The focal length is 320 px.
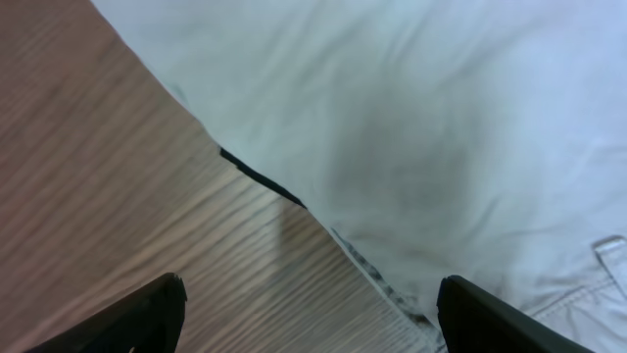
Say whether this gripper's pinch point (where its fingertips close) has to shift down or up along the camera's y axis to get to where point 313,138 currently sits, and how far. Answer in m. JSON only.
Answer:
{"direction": "up", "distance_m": 0.055}

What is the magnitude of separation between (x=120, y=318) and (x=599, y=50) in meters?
0.254

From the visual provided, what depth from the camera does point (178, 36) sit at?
16.9cm

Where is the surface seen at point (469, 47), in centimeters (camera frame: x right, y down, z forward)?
(9.1, -7.3, 18.1)

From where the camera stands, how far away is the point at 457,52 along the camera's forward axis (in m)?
0.181

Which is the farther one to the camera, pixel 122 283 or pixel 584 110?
pixel 122 283

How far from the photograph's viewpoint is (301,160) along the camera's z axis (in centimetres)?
17.5

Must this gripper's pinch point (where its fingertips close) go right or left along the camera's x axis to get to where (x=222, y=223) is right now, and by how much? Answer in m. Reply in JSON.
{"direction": "left", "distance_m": 0.058}

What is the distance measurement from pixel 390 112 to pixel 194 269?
163 millimetres

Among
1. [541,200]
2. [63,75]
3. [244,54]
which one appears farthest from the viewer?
[63,75]

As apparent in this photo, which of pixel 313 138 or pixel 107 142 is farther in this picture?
pixel 107 142

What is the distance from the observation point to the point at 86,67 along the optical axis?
21.0 centimetres

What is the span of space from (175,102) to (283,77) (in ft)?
0.278

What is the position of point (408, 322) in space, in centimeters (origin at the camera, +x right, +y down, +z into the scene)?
(6.4, 9.7, 20.8)

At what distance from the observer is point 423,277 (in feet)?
0.660

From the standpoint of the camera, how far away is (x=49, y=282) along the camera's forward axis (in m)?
0.222

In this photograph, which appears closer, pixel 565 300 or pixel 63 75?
pixel 565 300

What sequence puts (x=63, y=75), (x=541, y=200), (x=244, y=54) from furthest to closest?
(x=63, y=75), (x=541, y=200), (x=244, y=54)

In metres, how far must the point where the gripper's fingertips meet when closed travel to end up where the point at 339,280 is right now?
0.121

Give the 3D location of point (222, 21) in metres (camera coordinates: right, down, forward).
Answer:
(-0.047, -0.082, 0.168)

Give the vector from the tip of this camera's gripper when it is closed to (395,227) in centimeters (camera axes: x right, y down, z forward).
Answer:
(5.2, -0.3, 9.9)

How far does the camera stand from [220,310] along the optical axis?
21.5 centimetres

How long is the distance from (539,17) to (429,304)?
0.184 metres

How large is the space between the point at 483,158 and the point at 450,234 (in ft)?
0.163

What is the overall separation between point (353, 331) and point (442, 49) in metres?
0.185

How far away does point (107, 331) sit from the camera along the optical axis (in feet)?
0.202

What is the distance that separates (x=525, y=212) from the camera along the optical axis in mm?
188
